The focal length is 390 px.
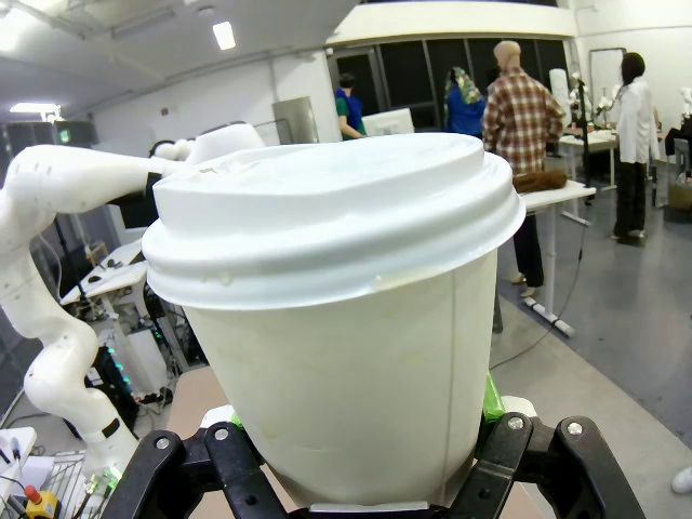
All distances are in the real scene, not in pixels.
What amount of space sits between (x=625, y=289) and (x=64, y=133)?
6.46 m

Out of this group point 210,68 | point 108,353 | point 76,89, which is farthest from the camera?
point 210,68

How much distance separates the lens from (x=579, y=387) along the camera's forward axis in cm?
168.3

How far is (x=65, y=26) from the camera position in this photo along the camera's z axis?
1.87 metres

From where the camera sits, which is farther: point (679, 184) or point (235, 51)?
point (235, 51)

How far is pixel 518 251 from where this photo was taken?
2.59 meters

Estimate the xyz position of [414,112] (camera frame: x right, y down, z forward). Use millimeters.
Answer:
(1157, -2616, 6212)

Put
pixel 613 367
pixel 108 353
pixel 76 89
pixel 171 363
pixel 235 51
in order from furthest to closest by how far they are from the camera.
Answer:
pixel 235 51 > pixel 76 89 > pixel 171 363 > pixel 108 353 > pixel 613 367

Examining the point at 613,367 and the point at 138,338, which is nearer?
the point at 613,367

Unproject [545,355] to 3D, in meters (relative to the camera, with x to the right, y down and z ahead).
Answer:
(1.124, 0.487, 1.988)

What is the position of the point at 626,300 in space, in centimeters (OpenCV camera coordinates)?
(191.9, 21.5, 220.6)

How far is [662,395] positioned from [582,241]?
2054 mm

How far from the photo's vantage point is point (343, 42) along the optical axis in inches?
221.64

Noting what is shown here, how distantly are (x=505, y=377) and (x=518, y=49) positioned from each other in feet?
6.54

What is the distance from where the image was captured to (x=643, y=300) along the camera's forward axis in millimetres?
2139

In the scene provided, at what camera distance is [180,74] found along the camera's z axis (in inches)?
210.44

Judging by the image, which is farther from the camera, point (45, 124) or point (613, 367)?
point (45, 124)

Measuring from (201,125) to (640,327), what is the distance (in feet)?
20.22

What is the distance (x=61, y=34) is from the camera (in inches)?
77.17

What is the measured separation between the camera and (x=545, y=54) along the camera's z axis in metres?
5.98

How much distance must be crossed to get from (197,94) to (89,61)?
108.92 inches

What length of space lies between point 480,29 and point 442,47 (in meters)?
0.80

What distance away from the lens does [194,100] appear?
218.55 inches
